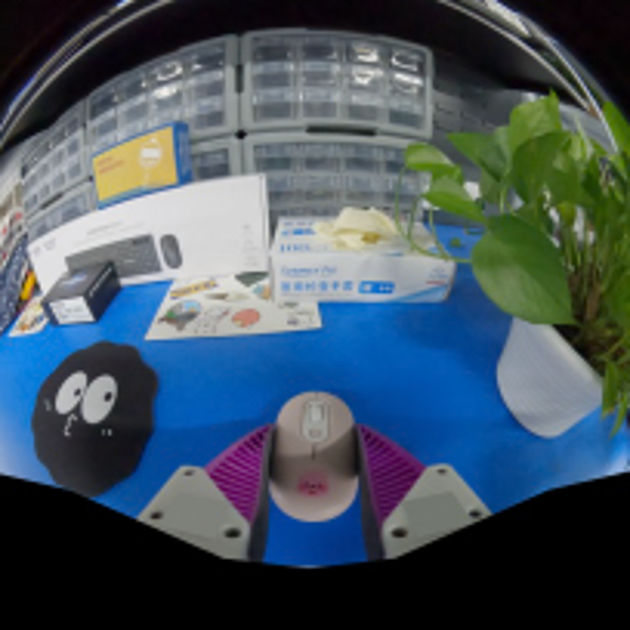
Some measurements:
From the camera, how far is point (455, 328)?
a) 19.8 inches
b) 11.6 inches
b
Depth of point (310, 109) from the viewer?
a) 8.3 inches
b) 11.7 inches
b
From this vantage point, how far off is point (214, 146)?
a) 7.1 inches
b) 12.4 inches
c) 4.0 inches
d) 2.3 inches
b
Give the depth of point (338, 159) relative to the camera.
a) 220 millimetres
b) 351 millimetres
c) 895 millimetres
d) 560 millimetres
b
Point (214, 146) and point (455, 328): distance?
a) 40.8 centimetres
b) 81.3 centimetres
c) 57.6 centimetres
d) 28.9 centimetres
a
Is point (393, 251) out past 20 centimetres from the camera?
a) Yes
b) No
a
